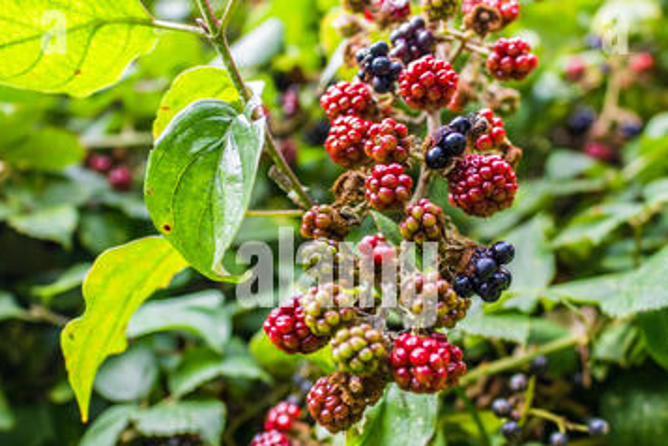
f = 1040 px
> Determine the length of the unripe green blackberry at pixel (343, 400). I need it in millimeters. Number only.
16
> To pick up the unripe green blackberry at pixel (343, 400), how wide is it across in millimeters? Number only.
10
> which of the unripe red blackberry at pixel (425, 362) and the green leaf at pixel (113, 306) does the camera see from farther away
green leaf
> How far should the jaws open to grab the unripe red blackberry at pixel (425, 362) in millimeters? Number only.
14
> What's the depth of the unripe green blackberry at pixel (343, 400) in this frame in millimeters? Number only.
202
